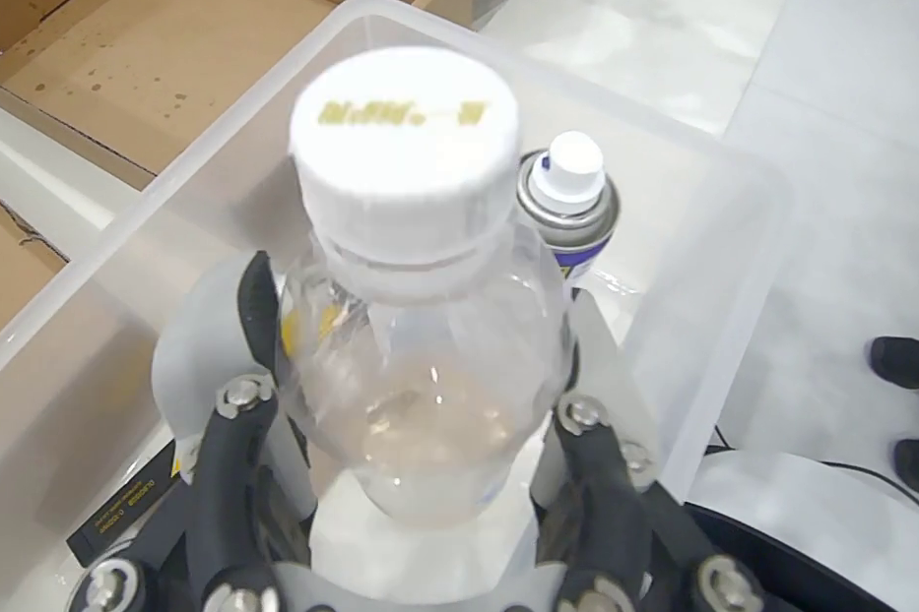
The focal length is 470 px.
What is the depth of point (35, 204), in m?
0.28
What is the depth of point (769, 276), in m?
0.15
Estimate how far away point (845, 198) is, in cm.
115.1
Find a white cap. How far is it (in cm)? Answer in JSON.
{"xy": [566, 179], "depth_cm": 14.4}
